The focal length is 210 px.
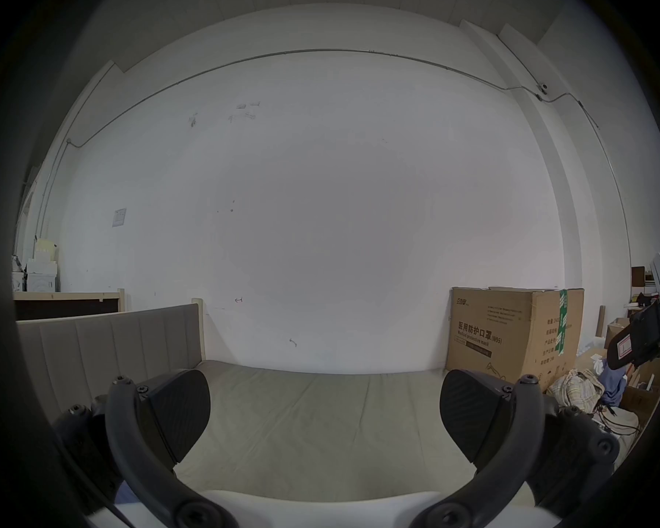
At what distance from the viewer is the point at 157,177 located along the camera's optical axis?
1222mm

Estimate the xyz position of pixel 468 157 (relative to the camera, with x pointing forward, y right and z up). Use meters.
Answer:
(1.169, 1.005, 0.778)

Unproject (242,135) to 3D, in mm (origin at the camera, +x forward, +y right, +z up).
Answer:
(1230, -623, 933)

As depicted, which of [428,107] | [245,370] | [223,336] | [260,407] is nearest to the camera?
[260,407]

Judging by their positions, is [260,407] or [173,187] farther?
[173,187]

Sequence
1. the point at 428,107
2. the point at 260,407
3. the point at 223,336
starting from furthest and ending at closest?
the point at 428,107, the point at 223,336, the point at 260,407

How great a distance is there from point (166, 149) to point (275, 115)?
3.305ft

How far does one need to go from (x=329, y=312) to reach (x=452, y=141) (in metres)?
1.470

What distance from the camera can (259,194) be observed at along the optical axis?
1.184 metres

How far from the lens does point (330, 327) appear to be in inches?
43.67

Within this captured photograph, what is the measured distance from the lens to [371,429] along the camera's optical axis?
1.851 feet

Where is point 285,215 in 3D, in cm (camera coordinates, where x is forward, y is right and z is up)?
(116.8, -25.4, 28.4)

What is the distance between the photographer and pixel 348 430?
0.559m

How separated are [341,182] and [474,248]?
937 mm

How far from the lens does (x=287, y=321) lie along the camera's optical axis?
111.7 cm

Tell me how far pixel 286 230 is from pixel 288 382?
32.36 inches

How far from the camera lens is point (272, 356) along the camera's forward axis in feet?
3.605

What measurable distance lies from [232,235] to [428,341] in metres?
1.339

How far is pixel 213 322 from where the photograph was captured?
44.14 inches

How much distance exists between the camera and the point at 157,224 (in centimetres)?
118.4

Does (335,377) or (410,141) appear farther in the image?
(410,141)

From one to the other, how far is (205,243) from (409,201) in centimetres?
128.3

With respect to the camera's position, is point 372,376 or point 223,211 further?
point 223,211
